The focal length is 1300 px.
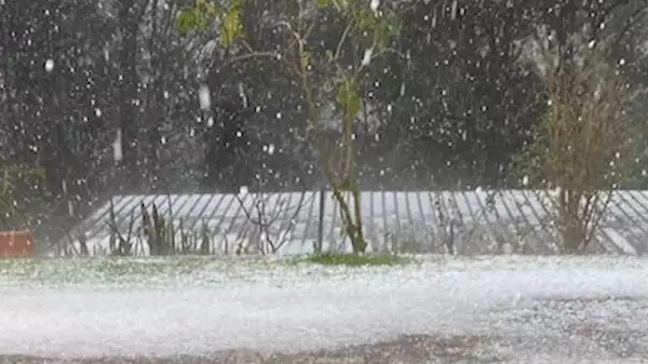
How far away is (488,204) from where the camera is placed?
8.47 meters

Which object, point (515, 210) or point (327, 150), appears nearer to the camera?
point (515, 210)

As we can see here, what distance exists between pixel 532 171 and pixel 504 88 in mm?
2187

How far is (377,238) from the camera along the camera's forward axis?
7745 millimetres

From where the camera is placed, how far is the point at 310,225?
28.0 feet

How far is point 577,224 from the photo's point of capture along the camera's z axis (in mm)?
7379

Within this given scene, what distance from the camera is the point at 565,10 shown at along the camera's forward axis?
1426cm

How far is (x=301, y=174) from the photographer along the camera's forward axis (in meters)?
15.0

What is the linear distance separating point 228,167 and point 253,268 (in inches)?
368

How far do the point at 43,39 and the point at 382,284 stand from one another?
34.2 ft

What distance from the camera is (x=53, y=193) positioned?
49.5 feet

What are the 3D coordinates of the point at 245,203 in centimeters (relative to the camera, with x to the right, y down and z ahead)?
(-61, 17, 1003)

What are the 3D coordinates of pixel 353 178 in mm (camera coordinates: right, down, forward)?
(160, -18, 7090)

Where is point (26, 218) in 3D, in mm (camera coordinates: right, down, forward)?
(-2582, 320, 11118)

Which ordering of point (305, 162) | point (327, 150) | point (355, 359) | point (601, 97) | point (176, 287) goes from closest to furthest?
1. point (355, 359)
2. point (176, 287)
3. point (601, 97)
4. point (327, 150)
5. point (305, 162)

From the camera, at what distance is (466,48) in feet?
46.4

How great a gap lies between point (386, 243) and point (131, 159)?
849 centimetres

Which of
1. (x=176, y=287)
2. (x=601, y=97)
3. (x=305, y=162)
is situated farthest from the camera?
(x=305, y=162)

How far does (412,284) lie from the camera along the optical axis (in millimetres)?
5352

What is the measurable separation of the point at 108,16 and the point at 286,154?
2.74 metres

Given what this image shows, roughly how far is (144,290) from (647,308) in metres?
1.96
